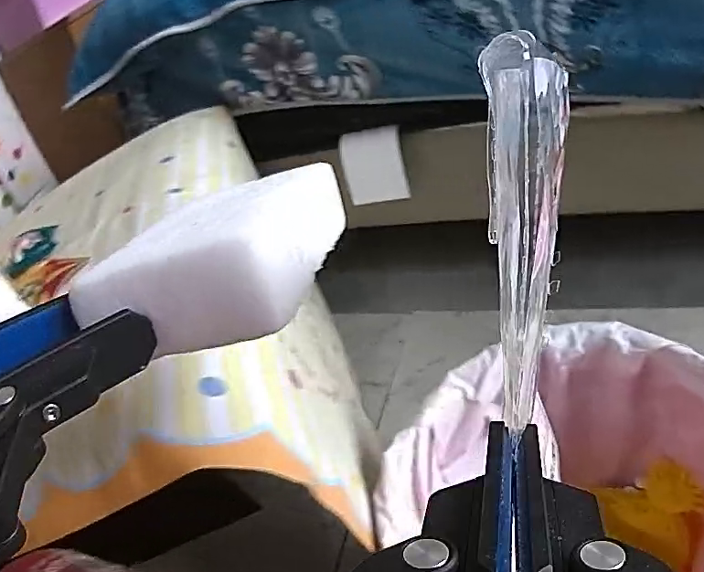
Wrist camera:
Give me the depth of the white rectangular foam block at x=212, y=278. Answer in inches. Roughly is fine. Number only.
6

what depth is the spot at pixel x=293, y=58 at
Answer in inches. Roughly is fine. Number only.
25

Distance between the white rectangular foam block at x=212, y=278 and the spot at pixel x=382, y=128 please
Answer in inches. Roughly is fine. Number only.
22

Say whether the spot at pixel x=90, y=486 is located less than 8 inches from the camera that shot this.
No.

